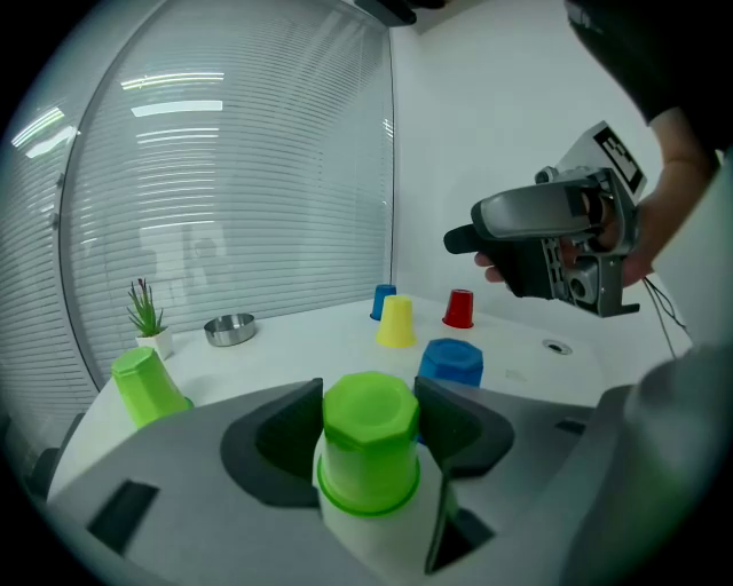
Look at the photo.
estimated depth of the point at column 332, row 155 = 0.46m.
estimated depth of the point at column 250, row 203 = 0.36m.
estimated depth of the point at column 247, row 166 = 0.33m.
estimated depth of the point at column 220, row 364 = 0.20m.
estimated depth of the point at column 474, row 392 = 0.06m.
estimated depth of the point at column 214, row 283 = 0.35m.
